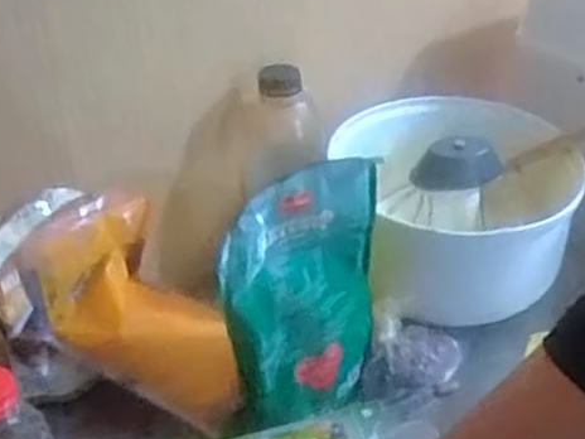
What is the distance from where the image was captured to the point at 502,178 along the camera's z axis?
0.942 meters

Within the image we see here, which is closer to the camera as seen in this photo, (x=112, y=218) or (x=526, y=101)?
(x=112, y=218)

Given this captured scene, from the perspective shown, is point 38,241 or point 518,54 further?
point 518,54

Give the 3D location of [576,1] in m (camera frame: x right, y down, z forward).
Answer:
(0.324, -0.251, 0.975)

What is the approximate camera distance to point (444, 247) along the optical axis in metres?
0.853

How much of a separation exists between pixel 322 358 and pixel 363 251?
0.100 metres

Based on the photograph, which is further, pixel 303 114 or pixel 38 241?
pixel 303 114

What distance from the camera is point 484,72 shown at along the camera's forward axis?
1.137 m

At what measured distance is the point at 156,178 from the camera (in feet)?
2.963

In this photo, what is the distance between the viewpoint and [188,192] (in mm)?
928

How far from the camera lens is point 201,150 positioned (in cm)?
90.9

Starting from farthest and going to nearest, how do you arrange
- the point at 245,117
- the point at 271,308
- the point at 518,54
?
the point at 518,54 > the point at 245,117 > the point at 271,308

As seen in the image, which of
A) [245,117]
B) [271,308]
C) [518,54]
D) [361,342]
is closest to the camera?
[271,308]

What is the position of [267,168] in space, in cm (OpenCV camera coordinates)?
(-2.3, -5.5, 97.3)

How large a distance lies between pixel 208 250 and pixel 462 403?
0.313 metres

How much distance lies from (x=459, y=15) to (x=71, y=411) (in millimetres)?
687

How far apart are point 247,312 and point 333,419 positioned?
13.3 cm

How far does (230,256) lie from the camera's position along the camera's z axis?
687 mm

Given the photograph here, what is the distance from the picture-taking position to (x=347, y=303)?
2.611 feet

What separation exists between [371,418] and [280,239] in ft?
0.610

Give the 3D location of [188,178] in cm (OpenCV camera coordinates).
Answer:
(-9.8, -4.1, 91.9)

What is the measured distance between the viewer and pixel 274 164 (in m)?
0.974

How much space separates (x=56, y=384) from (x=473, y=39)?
2.126ft
